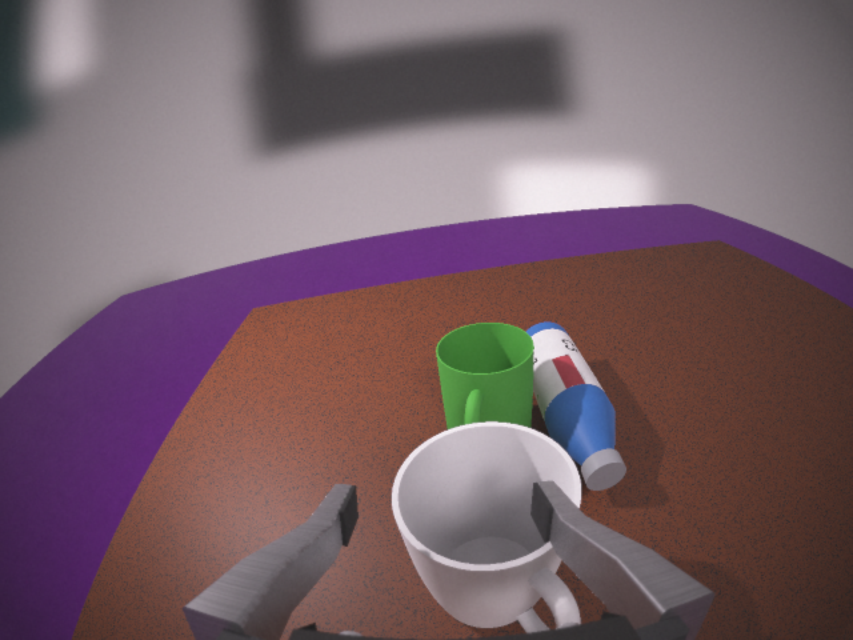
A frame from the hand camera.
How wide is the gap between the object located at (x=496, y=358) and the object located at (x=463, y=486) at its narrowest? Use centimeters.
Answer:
4 centimetres
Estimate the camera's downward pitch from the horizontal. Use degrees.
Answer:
26°
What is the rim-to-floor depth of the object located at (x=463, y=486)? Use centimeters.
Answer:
10 centimetres
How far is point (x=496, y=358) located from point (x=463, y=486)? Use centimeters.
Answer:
14 centimetres
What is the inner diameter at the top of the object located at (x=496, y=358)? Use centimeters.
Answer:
7 centimetres
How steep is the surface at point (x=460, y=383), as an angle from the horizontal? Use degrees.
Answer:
90°
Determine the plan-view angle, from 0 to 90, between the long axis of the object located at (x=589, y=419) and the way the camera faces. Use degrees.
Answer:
4°
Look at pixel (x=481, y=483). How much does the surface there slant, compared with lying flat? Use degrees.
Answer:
87°
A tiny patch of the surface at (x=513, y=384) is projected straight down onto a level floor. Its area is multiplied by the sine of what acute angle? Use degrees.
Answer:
0°
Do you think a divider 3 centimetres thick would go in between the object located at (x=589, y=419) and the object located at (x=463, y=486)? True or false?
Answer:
True
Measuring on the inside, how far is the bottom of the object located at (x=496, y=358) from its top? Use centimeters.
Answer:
8 centimetres
